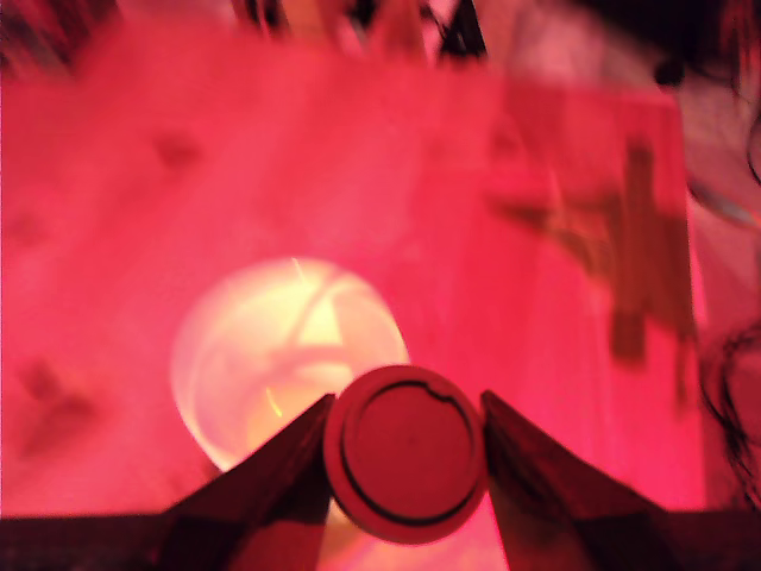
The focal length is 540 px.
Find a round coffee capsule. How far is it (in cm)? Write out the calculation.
Position in the image: (406, 463)
Opposite edges: (395, 367), (413, 543)
Size in the image = sqrt((413 - 395)^2 + (543 - 367)^2) = 177 px
Physical size: about 3.5 cm
Distance = focal length * physical size / size in the image = 540 * 3.5 / 177 = 10.7 cm
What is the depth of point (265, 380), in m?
0.251
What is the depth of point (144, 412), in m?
0.270
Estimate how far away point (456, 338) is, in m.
0.295
